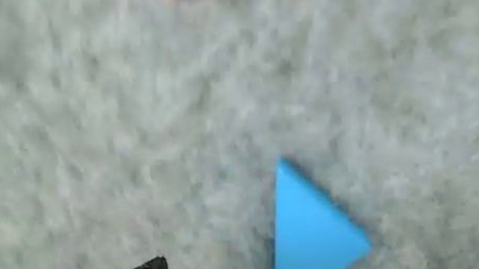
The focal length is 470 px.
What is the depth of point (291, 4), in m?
0.10
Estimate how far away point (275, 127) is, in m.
0.12
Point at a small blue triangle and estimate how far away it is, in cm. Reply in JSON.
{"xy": [308, 234], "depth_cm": 12.5}
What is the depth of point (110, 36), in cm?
11.5
